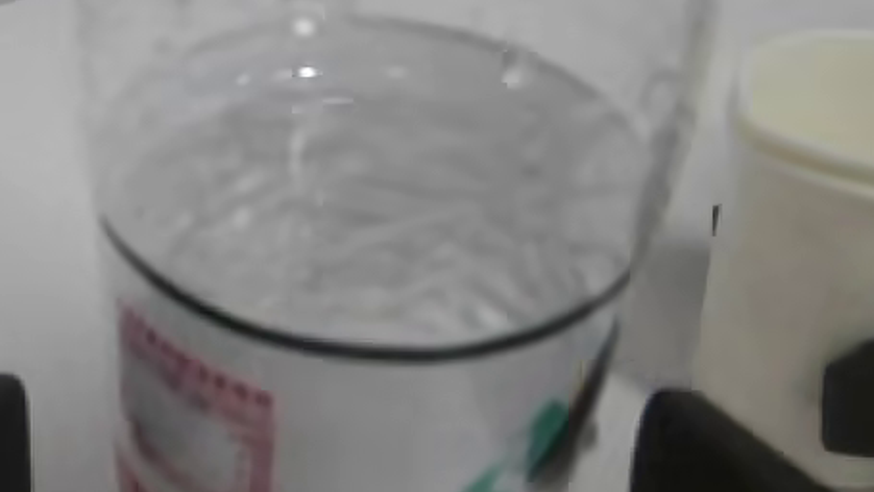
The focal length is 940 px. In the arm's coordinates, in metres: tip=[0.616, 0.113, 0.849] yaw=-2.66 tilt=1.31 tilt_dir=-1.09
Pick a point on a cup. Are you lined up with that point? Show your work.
Cup: at (823, 245)
Spot straight below the gripper: below the image
Offset right in the image: about 0.097 m
Offset up in the image: about 0.068 m
Image right, in the arm's axes = (cos(yaw), sin(yaw)) = (cos(-2.66), sin(-2.66)) = (-0.886, -0.463)
Image up, in the arm's axes = (-sin(yaw), cos(yaw)) = (0.463, -0.886)
Move = offset right * image right + offset up * image up = 0.097 * (-0.886, -0.463) + 0.068 * (0.463, -0.886) = (-0.054, -0.105) m
New position = tip + move = (0.616, 0.113) + (-0.054, -0.105) = (0.562, 0.008) m
Distance to move = sqrt((-0.054)^2 + (-0.105)^2) = 0.118 m
Lined up (within 0.02 m)? 0.118 >= 0.02, so no
